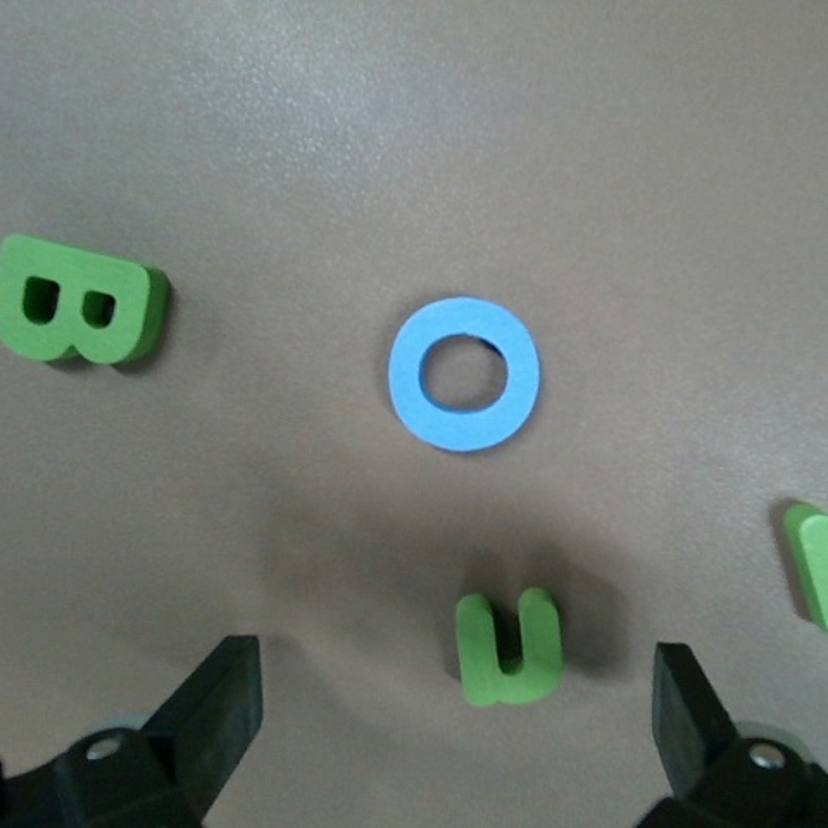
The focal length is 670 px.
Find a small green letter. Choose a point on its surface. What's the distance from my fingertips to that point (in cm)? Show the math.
Where the fingertips would meet: pixel (458, 674), depth ~ 16.4 cm
Small green letter: pixel (64, 301), depth ~ 13.7 cm
Forward = object depth - fingertip depth = 13.7 - 16.4 = -2.7 cm
Right of the fingertips ~ -8.0 cm
Down from the fingertips ~ -8.7 cm
Straight-line distance = sqrt(forward**2 + right**2 + down**2) = sqrt((-2.7)**2 + (-8.0)**2 + (-8.7)**2) = 12.1 cm
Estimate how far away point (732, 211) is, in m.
0.147
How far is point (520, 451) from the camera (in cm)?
15.2
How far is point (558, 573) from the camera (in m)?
0.156
